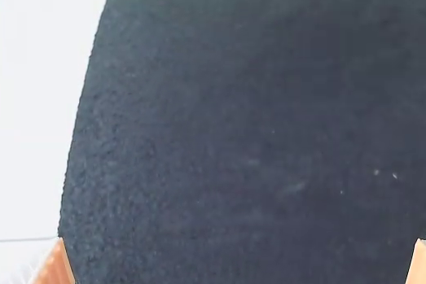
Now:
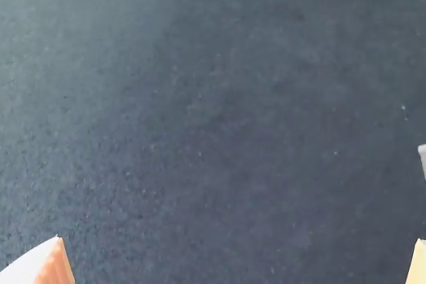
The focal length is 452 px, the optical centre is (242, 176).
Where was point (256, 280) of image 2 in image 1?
[418, 118]
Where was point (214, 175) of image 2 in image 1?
[386, 52]
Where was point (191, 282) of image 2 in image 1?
[372, 114]
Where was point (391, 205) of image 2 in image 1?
out of view
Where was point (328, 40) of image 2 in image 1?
out of view
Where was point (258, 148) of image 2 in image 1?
[414, 42]
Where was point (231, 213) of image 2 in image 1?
[399, 76]
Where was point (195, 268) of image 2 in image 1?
[375, 106]
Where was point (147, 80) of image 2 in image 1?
out of view
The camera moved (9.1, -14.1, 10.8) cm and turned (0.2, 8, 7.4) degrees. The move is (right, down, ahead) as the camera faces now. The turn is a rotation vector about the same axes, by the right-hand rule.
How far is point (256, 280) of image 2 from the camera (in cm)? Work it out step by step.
In image 1: (418, 118)
Lens distortion: too large to triangulate
Depth ≈ 30.1 cm
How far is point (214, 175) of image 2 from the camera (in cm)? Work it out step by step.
In image 1: (386, 52)
Lens distortion: too large to triangulate
Depth ≈ 34.0 cm
